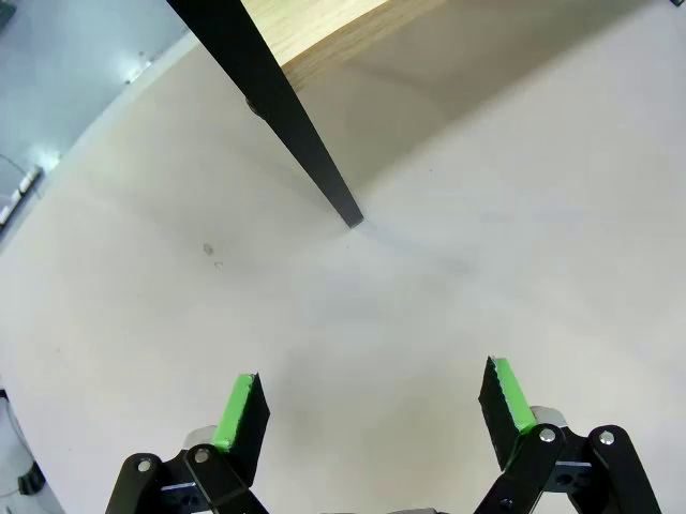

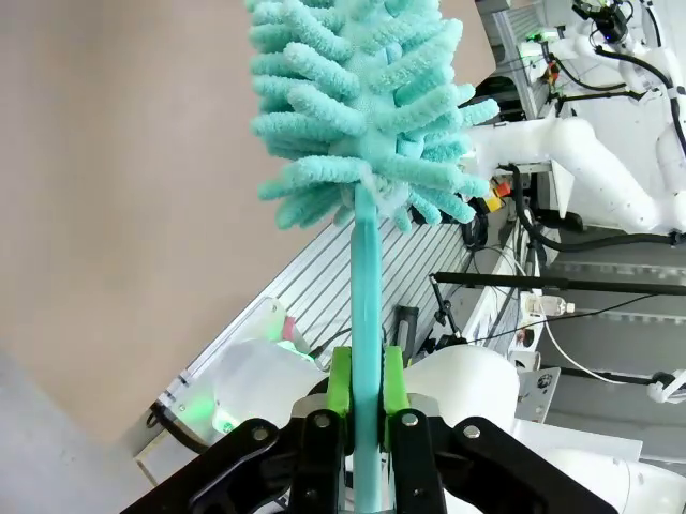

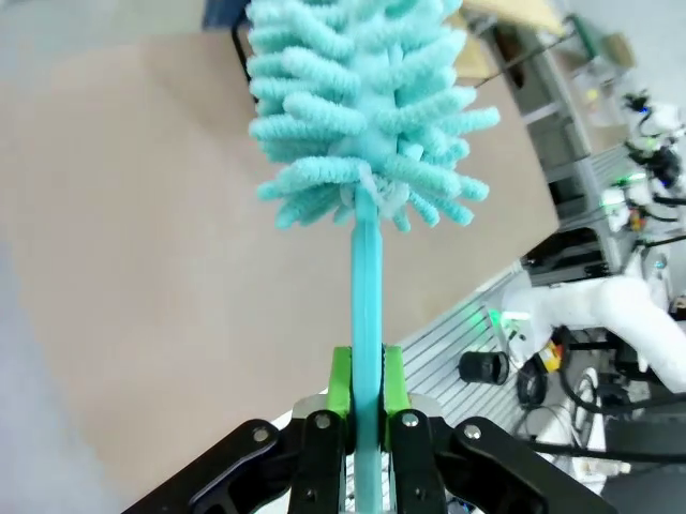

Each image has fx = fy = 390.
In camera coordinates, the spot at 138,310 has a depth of 44.2cm.
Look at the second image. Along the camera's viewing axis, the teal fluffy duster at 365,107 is 11.2cm out.
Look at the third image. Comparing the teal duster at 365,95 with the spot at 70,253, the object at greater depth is the spot at 70,253.
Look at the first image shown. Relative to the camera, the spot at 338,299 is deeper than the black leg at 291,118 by 13.2cm.
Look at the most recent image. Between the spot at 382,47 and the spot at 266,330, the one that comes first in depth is the spot at 382,47.
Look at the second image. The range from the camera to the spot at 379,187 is 11.6cm.
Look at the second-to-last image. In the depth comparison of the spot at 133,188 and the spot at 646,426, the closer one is the spot at 133,188.
